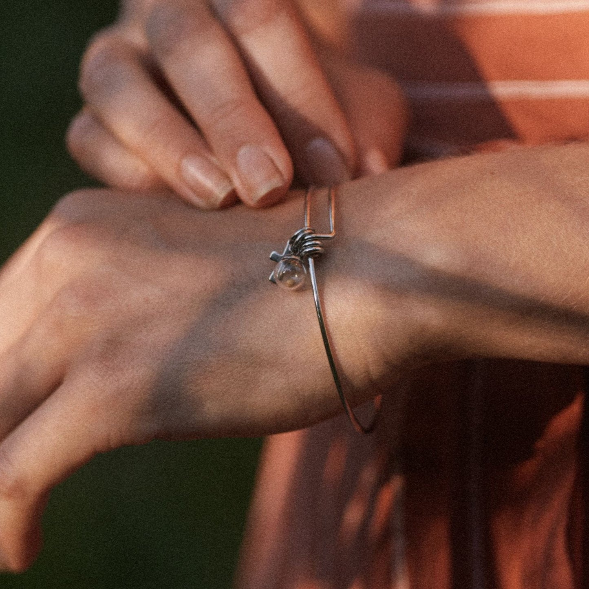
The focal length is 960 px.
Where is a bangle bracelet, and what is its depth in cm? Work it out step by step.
Position in the image: (296, 279)
Edges: (307, 190), (356, 431)
Size in the image = sqrt((356 - 307)**2 + (431 - 190)**2) = 246 px
Actual size ~ 6.0 cm
Distance = focal length * actual size / size in the image = 960 * 6.0 / 246 = 23.4 cm
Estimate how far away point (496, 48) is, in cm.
30.7
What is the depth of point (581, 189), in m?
0.231
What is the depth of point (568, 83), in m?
0.301
